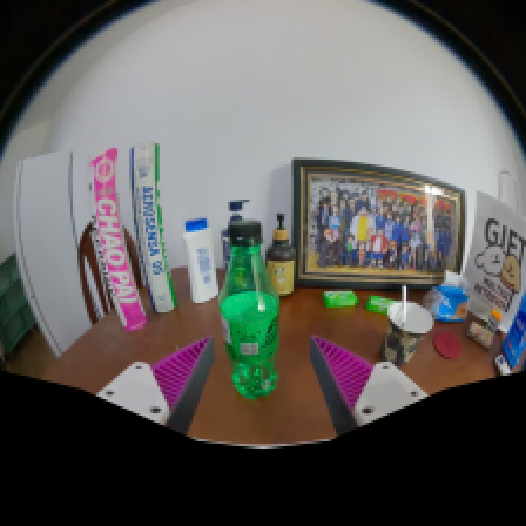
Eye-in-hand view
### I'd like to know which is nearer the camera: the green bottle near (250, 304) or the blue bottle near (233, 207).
The green bottle

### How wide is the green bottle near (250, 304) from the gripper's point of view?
About 2.2 inches

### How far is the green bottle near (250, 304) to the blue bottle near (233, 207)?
About 12.6 inches

